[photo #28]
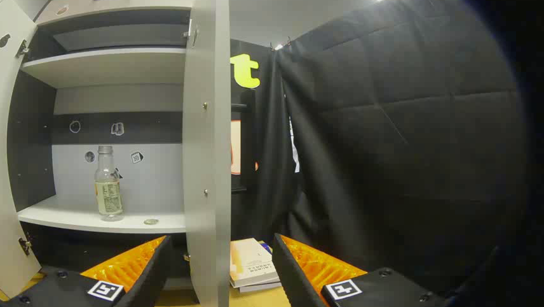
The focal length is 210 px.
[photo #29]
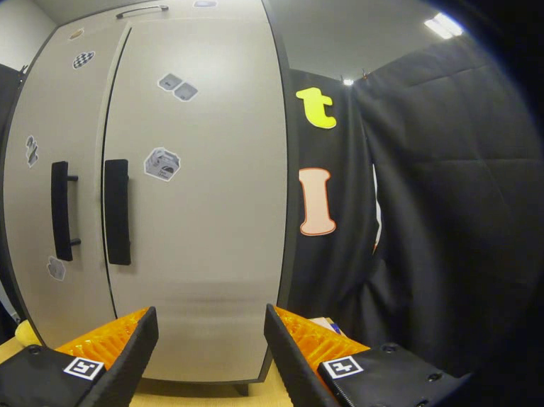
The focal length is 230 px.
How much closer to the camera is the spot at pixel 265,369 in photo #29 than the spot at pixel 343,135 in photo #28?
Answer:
56.5 centimeters
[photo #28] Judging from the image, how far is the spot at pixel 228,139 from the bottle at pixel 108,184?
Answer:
39.3 centimeters
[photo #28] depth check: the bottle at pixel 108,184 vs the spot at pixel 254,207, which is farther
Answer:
the spot at pixel 254,207
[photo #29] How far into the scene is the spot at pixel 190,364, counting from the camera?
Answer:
29.4 centimeters
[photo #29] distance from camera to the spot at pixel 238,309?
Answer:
30.5 centimeters
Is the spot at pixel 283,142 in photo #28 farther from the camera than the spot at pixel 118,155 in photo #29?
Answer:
yes
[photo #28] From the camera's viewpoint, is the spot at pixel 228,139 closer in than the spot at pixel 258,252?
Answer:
yes
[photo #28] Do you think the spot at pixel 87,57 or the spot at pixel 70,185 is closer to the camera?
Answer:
the spot at pixel 87,57
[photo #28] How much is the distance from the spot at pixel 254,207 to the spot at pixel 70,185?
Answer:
90.6 centimeters
